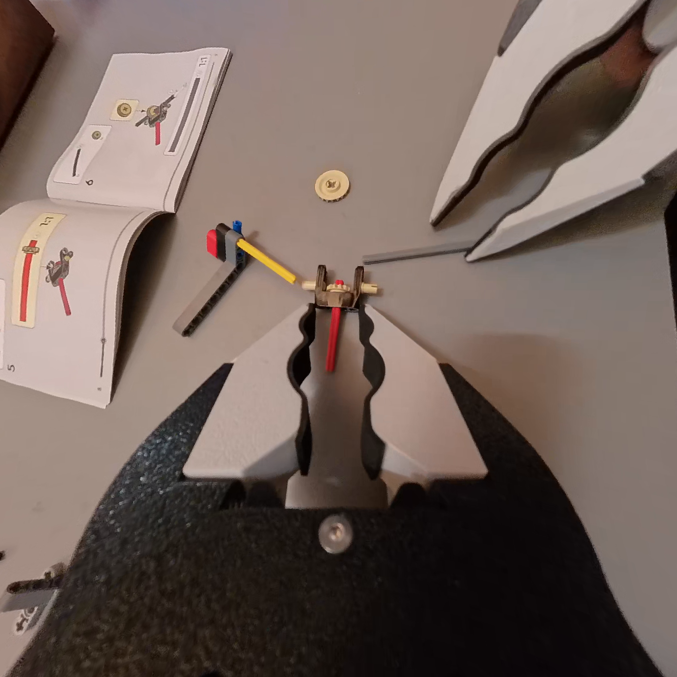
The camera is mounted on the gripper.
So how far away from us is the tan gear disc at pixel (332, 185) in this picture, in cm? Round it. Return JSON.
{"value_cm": 17}

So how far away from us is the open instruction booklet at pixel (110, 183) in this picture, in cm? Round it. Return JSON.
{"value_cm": 20}

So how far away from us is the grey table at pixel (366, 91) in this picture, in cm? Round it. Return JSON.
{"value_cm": 19}

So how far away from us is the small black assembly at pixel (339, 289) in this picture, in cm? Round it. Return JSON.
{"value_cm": 15}

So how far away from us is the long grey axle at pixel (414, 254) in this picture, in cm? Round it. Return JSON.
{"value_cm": 16}

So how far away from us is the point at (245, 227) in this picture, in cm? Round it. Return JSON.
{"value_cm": 18}

